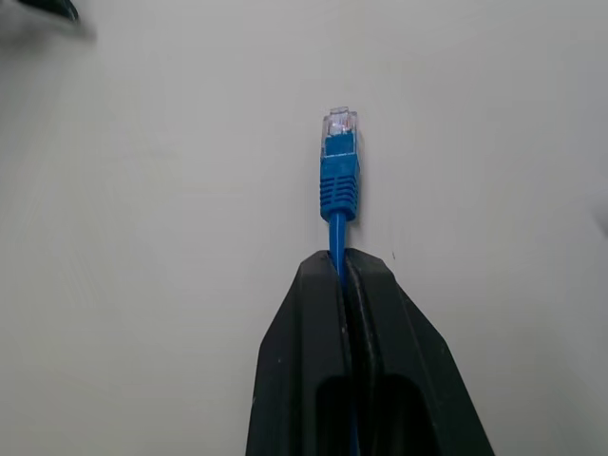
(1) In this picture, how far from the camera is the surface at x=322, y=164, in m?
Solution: 0.116 meters
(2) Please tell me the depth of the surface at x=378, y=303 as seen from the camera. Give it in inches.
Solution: 2.7 inches
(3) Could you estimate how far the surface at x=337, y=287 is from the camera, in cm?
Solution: 7.4 centimeters
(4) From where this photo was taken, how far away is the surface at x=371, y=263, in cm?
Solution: 8.9 centimeters
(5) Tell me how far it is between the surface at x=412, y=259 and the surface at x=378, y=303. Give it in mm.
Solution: 43 millimeters
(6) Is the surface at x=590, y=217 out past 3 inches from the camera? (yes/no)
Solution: yes
